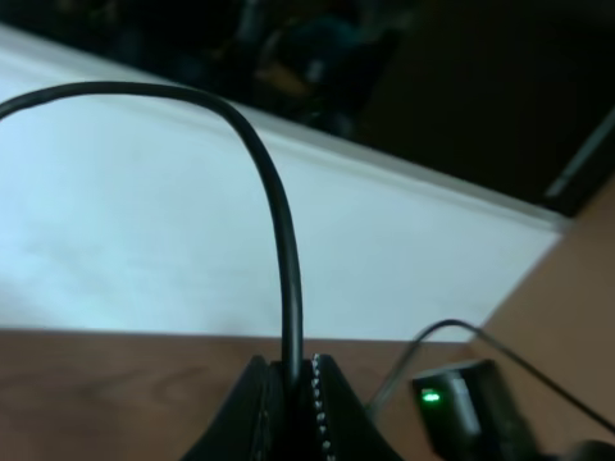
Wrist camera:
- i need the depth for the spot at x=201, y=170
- 0.518 m.
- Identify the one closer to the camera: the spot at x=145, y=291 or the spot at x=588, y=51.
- The spot at x=145, y=291.
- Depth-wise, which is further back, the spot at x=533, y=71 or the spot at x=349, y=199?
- The spot at x=533, y=71.
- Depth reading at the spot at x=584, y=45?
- 0.993 m.
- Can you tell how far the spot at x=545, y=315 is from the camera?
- 0.934 m.
